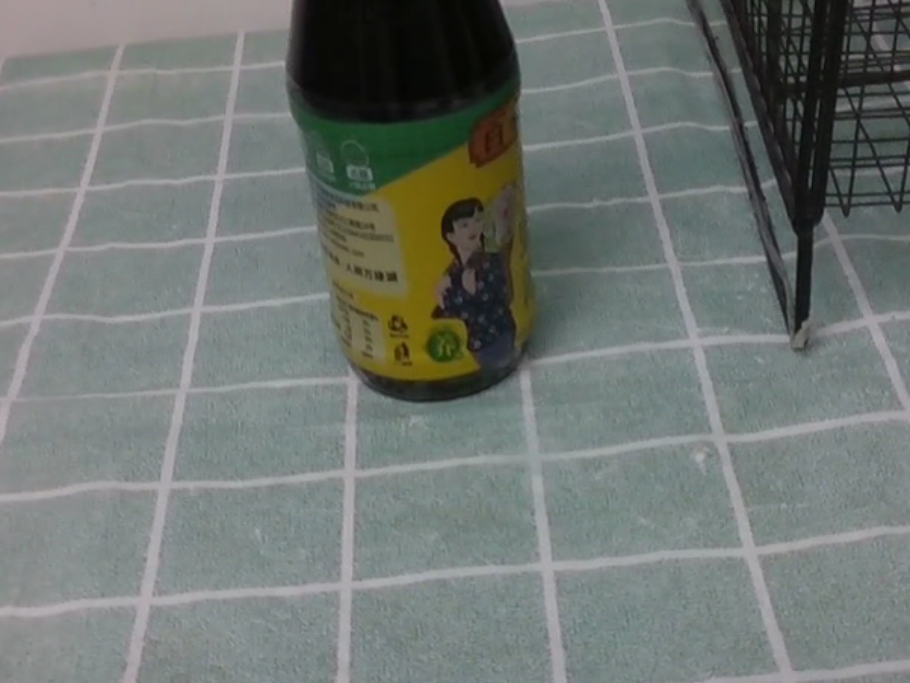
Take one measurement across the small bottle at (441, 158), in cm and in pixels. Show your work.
Real size ~ 5.3 cm
Endpoints: (306, 167), (521, 153)
Size in pixels = sqrt((521 - 306)**2 + (167 - 153)**2) = 215 px
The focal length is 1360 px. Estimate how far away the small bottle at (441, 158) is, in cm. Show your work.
Depth = focal length * real size / size in pixels = 1360 * 5.3 / 215 = 33.5 cm
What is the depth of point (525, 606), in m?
0.315
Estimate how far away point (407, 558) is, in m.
0.330
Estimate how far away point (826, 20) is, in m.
0.307
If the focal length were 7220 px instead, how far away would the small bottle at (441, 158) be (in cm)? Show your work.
Depth = focal length * real size / size in pixels = 7220 * 5.3 / 215 = 178.0 cm
